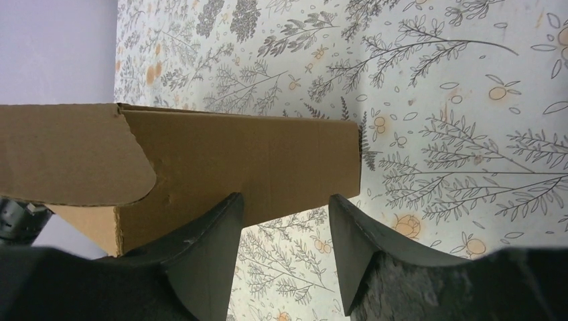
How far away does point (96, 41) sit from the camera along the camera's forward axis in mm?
735

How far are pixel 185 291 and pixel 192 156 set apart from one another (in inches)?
2.86

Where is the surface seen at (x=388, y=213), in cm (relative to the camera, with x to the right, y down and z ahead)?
(8.0, 3.9, 22.6)

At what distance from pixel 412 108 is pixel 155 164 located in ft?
0.591

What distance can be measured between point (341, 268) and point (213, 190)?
0.225 ft

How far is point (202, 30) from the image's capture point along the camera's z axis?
1.401ft

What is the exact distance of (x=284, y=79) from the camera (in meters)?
0.307

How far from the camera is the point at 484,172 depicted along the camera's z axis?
0.596 ft

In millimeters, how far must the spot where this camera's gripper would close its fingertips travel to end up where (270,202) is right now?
21

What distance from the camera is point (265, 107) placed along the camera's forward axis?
327 mm

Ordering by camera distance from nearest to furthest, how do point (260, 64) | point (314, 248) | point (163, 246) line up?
point (163, 246) < point (314, 248) < point (260, 64)

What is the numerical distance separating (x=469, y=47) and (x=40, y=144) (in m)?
0.235

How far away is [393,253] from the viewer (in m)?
0.071

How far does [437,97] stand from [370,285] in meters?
0.169

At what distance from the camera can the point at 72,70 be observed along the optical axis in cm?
70.4

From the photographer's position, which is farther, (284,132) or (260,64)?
(260,64)

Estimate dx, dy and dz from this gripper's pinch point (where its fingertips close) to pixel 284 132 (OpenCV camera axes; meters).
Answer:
(-0.001, -0.037, 0.024)

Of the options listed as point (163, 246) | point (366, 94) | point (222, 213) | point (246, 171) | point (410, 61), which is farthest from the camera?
point (366, 94)

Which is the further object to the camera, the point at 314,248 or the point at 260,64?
the point at 260,64

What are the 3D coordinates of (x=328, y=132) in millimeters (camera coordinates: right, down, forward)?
(30, -23, 207)

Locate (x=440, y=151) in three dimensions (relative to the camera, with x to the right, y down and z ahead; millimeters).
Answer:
(107, -9, 200)

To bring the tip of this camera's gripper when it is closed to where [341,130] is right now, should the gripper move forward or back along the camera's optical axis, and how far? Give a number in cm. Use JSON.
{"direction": "forward", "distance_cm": 6.9}

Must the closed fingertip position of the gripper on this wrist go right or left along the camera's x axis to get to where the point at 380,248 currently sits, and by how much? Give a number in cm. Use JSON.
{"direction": "right", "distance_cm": 2.6}

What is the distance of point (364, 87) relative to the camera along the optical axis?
241mm

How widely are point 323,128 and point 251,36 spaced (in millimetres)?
206

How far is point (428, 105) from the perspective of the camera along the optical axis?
206 mm
